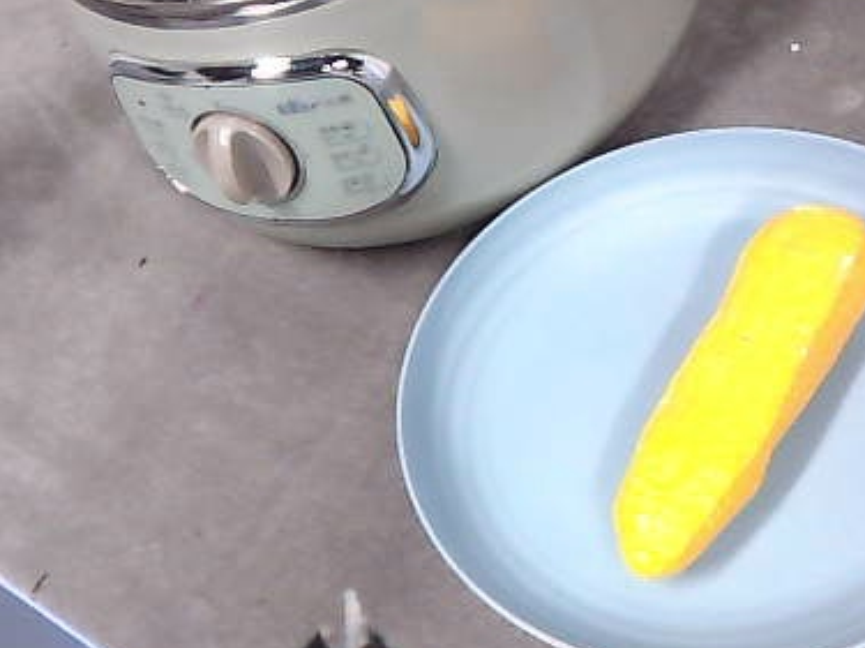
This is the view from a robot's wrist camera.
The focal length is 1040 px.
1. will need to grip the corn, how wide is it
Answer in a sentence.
I'd say 37 millimeters.
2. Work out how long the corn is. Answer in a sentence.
That's around 132 millimeters.
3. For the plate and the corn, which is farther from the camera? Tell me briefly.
The plate.
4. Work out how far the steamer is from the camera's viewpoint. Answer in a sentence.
It's 339 millimeters away.
